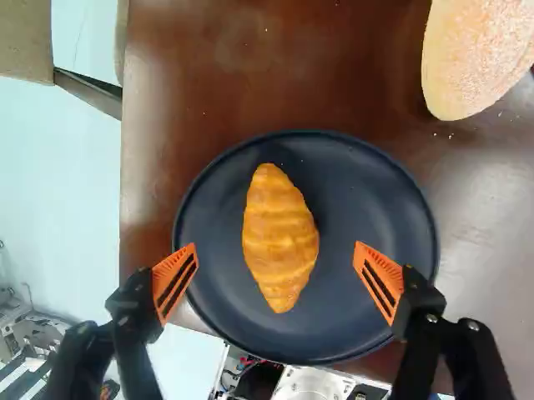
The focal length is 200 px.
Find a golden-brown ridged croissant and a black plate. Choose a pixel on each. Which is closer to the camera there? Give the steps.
Golden-brown ridged croissant: pixel (280, 237), depth ~ 15.4 cm
Black plate: pixel (362, 197), depth ~ 18.2 cm
Compare the depths: 15.4 < 18.2
Closer: golden-brown ridged croissant
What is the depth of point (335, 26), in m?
0.154
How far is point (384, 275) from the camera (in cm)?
13.3
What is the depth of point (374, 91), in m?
0.163
